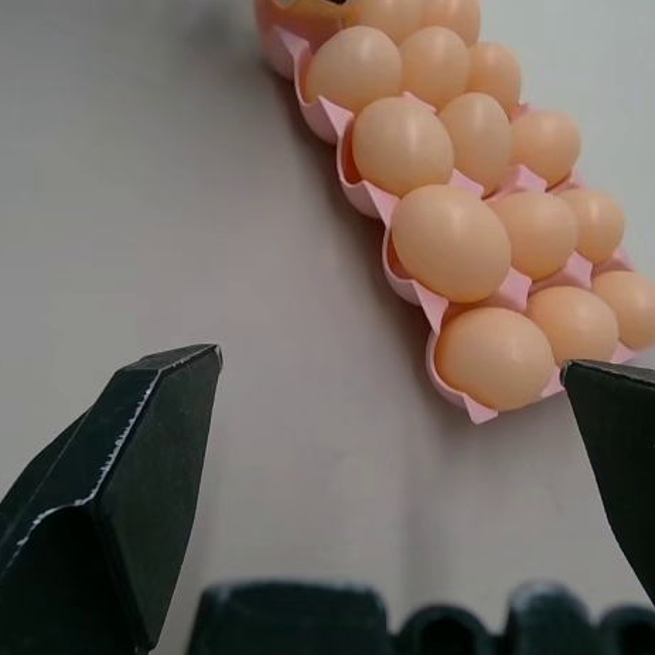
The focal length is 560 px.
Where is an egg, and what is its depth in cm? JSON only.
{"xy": [450, 239], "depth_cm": 19.6}
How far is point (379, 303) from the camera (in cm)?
22.9
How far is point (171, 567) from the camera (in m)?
0.08
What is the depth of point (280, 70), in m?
0.26
